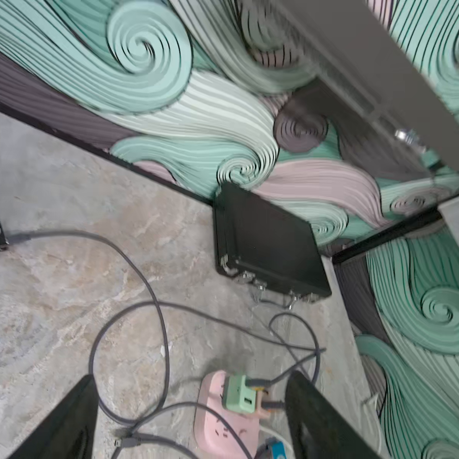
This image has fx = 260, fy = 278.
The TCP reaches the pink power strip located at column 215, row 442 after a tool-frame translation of 0.033 m right, 0.305 m down and 0.130 m forward.
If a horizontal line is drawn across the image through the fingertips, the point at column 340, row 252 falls above it.
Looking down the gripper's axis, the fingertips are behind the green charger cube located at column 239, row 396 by 0.155 m.
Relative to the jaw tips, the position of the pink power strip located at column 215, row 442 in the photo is lower.
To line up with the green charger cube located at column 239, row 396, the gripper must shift right.
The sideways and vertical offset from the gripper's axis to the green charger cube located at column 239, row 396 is 0.064 m right and 0.251 m down.
